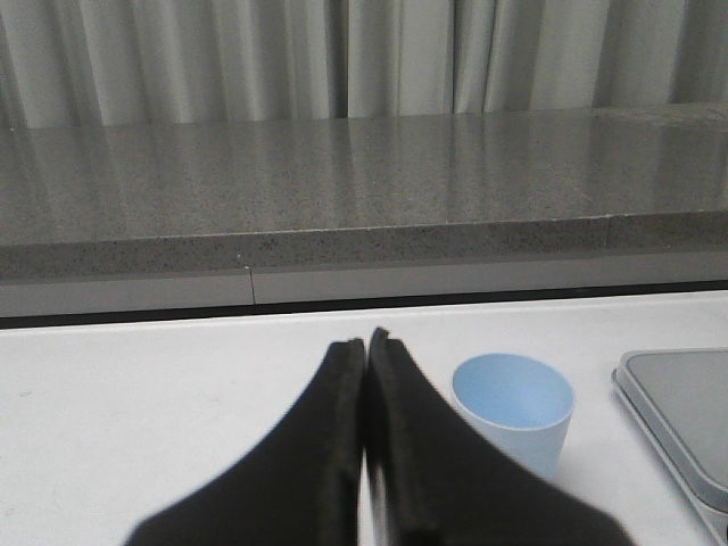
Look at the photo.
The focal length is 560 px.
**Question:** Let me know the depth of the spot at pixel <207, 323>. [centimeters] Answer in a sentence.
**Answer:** Measured from the camera, the spot at pixel <207, 323> is 59.1 cm away.

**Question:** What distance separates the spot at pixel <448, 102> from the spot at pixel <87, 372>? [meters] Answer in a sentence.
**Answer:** The actual distance between the spot at pixel <448, 102> and the spot at pixel <87, 372> is close to 0.872 m.

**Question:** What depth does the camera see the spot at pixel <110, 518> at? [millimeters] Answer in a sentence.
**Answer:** Seen from the camera, the spot at pixel <110, 518> lies at a depth of 369 mm.

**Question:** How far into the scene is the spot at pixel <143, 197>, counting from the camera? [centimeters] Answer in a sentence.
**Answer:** The depth of the spot at pixel <143, 197> is 68.0 cm.

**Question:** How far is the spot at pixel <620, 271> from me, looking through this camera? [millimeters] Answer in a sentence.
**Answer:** The estimated depth of the spot at pixel <620, 271> from the camera is 621 mm.

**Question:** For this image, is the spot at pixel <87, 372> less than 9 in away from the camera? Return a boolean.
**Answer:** False

